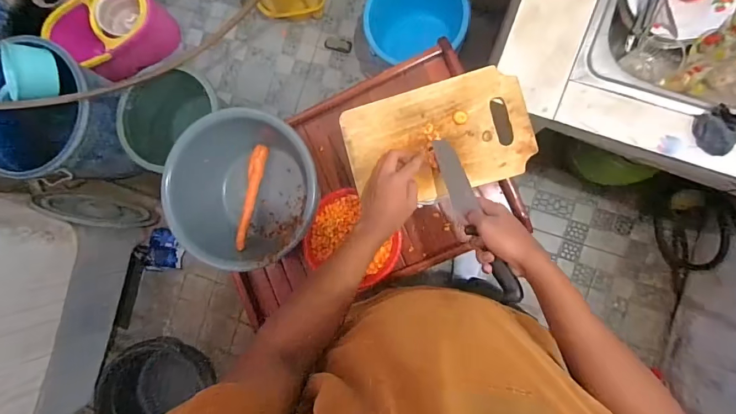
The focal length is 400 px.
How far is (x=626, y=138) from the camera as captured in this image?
0.74m

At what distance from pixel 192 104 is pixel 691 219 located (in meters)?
1.65

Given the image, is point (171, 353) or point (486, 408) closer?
point (486, 408)

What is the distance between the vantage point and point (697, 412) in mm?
1149

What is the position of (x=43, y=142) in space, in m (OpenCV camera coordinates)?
(-1.080, -0.216, 1.318)

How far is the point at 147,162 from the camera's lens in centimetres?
134.0

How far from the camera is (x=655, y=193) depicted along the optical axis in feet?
4.50

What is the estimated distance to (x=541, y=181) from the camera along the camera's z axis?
1370 mm

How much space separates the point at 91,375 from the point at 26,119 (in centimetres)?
89.6

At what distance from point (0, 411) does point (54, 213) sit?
1.799 ft

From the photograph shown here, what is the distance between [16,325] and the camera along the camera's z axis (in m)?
1.02

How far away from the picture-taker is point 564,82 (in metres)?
0.74

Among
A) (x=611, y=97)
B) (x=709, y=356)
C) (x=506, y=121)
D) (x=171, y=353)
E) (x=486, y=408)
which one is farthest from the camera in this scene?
(x=171, y=353)

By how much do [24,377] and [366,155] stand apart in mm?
1149

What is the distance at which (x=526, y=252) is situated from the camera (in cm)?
47.4

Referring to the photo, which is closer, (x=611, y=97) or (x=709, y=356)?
(x=611, y=97)

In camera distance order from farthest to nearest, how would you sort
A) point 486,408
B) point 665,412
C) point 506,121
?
1. point 506,121
2. point 665,412
3. point 486,408

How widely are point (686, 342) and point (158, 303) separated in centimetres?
187.7

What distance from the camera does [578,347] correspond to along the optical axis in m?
0.42

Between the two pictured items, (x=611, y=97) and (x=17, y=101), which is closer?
(x=611, y=97)

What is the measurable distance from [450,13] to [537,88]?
0.56 metres

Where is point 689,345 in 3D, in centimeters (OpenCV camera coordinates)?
(104.6, 44.9, 128.7)

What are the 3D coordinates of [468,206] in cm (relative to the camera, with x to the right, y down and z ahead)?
(14.2, 0.0, 55.7)
